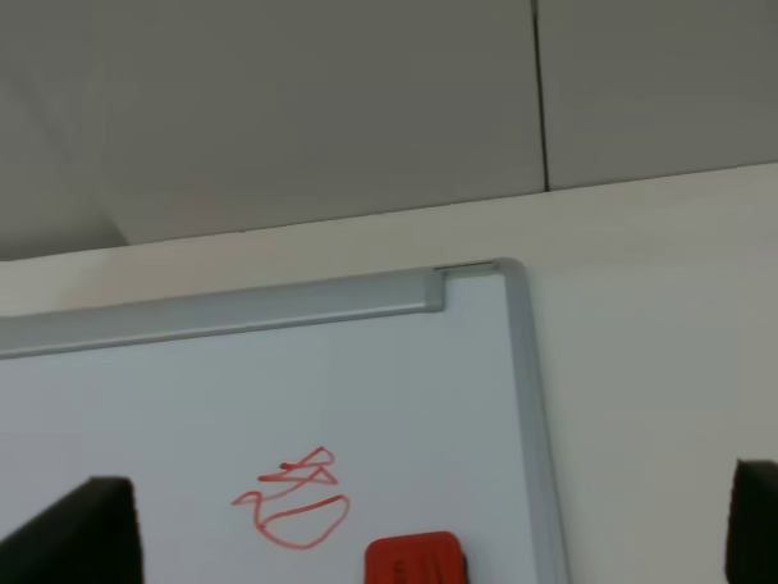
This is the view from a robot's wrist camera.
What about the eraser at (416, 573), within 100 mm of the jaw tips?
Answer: Nope.
